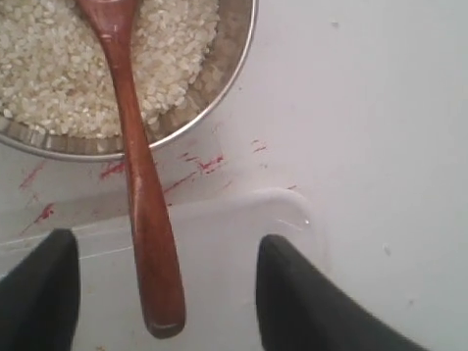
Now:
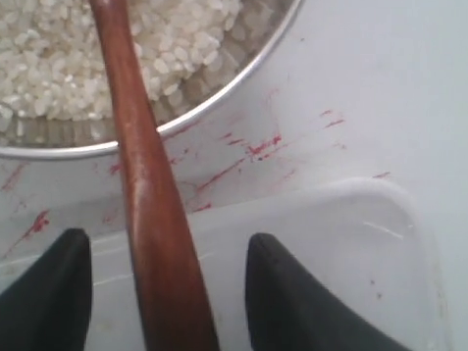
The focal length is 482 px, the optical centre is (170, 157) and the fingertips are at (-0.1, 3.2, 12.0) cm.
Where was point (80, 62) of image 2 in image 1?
[94, 100]
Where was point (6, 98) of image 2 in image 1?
[42, 121]
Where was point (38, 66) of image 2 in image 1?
[66, 101]
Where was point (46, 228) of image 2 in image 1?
[51, 216]
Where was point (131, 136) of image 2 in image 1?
[134, 150]
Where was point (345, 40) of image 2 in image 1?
[271, 91]
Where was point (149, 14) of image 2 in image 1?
[141, 70]
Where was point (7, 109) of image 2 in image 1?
[42, 128]
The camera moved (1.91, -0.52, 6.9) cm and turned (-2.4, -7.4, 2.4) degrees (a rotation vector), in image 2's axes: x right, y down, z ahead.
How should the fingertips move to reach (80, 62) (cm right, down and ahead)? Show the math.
Match in image 1: (94, 100)
Lens distortion: small
Without the rotation = (94, 100) rotated by (2.4, 7.4, -2.4) degrees = (154, 82)
Shift in x = 154 - 80 = 74 px
Pixels from centre = 154 - 170 = -16 px
Depth = (focal length · move right - pixels from centre · move ahead) / shift = (482 · 1.91 - (-16) · 6.9) / 74 = (920.62 - (-110.4)) / 74 = 1031.02 / 74 = 13.9 cm
Right of the camera = (x - centre x) · depth / focal length = (80 - 170) · 13.9 / 482 = -2.6 cm
Down from the camera = (y - centre y) · depth / focal length = (62 - 157) · 13.9 / 482 = -2.7 cm
Offset = (right, down, depth) - fingertips = (-2.6, -2.7, 13.9) - (-0.1, 3.2, 12.0) = (-2.5, -5.9, 1.9) cm
Between the fingers? no
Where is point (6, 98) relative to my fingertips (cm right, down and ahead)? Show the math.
Match in image 1: (42, 121)
Lens distortion: small
Without the rotation = (42, 121) rotated by (2.4, 7.4, -2.4) degrees = (105, 106)
Shift in x = 105 - 6 = 99 px
Pixels from centre = 105 - 170 = -65 px
Depth = (focal length · move right - pixels from centre · move ahead) / shift = (482 · 1.91 - (-65) · 6.9) / 99 = (920.62 - (-448.5)) / 99 = 1369.12 / 99 = 13.8 cm
Right of the camera = (x - centre x) · depth / focal length = (6 - 170) · 13.8 / 482 = -4.7 cm
Down from the camera = (y - centre y) · depth / focal length = (98 - 157) · 13.8 / 482 = -1.7 cm
Offset = (right, down, depth) - fingertips = (-4.7, -1.7, 13.8) - (-0.1, 3.2, 12.0) = (-4.6, -4.9, 1.8) cm
Between the fingers? no
